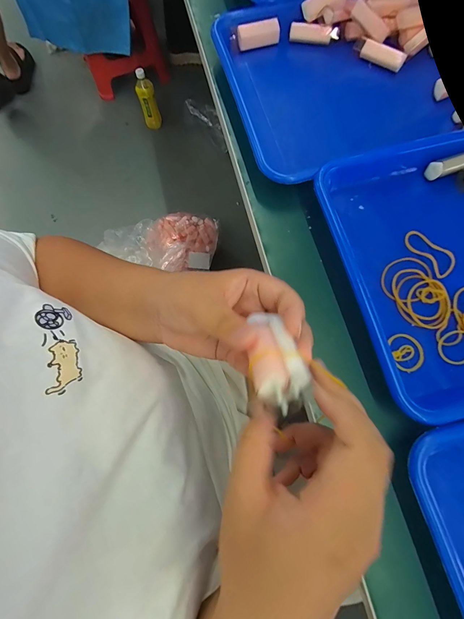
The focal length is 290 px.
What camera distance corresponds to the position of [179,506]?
0.22m

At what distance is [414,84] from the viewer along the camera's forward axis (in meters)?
0.34

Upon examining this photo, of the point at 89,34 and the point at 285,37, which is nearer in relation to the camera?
the point at 285,37

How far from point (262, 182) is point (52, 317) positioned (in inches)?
9.21

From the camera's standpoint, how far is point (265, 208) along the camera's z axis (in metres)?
0.30

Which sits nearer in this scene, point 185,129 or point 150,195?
point 185,129

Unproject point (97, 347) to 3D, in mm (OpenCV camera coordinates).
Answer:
(-105, 30, 227)

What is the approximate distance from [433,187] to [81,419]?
14.95 inches

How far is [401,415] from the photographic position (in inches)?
10.16

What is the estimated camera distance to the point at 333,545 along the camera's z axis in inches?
5.24

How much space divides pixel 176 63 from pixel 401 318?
1.70 metres

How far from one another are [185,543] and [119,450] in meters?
0.09

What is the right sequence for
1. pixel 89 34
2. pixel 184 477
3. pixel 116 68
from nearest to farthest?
1. pixel 184 477
2. pixel 89 34
3. pixel 116 68

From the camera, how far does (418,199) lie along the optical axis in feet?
0.95

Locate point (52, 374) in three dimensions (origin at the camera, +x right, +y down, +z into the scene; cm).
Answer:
(-12.3, 4.5, 19.9)

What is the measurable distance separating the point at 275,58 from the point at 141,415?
1.444 feet

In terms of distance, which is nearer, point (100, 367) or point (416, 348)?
point (100, 367)

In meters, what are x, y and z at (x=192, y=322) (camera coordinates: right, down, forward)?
(-0.031, 0.010, 0.227)

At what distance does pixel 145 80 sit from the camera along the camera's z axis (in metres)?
1.13

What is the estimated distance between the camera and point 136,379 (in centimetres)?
24.0

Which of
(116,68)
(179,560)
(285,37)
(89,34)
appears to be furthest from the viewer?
(116,68)

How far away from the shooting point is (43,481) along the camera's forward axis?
17.1 cm

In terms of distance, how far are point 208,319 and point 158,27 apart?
5.449 feet
